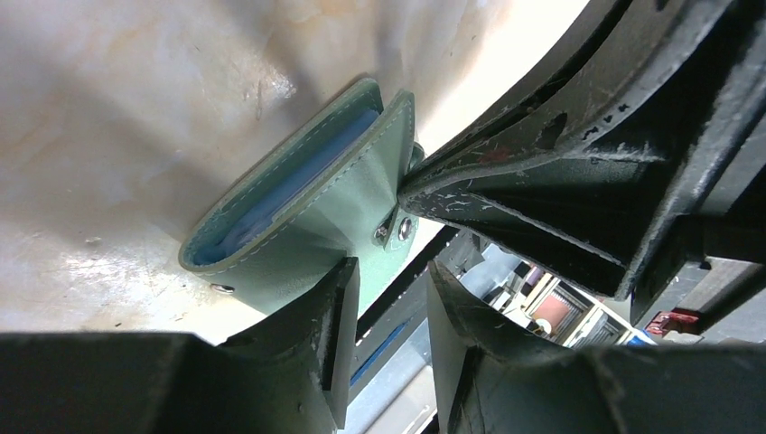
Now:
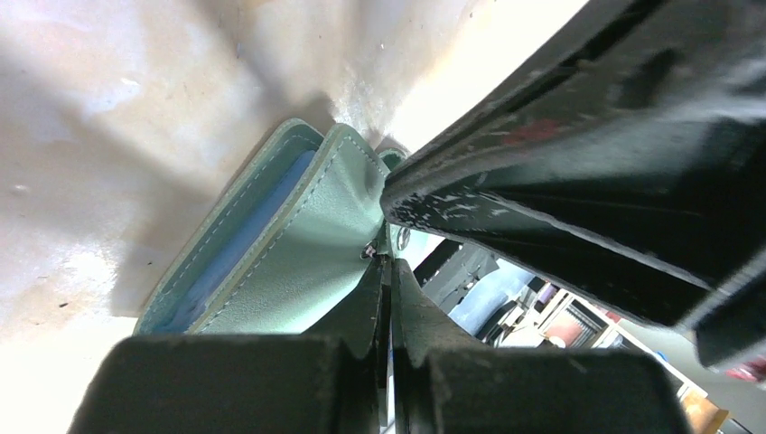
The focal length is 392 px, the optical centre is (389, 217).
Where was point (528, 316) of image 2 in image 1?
[515, 299]
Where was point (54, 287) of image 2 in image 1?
[113, 311]
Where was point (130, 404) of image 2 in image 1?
on the gripper
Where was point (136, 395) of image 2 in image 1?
on the gripper
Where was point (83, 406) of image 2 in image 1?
on the gripper
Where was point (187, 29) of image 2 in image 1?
[220, 106]
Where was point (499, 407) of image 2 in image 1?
on the gripper
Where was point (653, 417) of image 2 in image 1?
on the gripper
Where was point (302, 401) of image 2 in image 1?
on the gripper
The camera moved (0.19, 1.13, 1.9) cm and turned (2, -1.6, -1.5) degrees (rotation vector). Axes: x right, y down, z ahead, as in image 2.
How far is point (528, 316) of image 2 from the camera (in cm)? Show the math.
In image 1: (515, 299)
Lens distortion: small
Without the rotation = (515, 299) rotated by (-2, 1.6, 1.5) degrees = (526, 318)
Shift in x = 526 - 528 = -2 px, too small to triangulate
Depth by eye ≈ 94.5 cm
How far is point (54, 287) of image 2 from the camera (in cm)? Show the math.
In image 1: (113, 311)
Lens distortion: small
Without the rotation = (113, 311) rotated by (-2, 1.6, 1.5) degrees = (124, 317)
Shift in x = 124 - 54 = 70 px
Pixels from centre = 124 - 389 = -265 px
Depth = (focal length * move right - pixels from centre * move ahead) / shift = (392 * 0.19 - (-265) * 1.9) / 70 = (74.48 - (-503.5)) / 70 = 577.98 / 70 = 8.3 cm
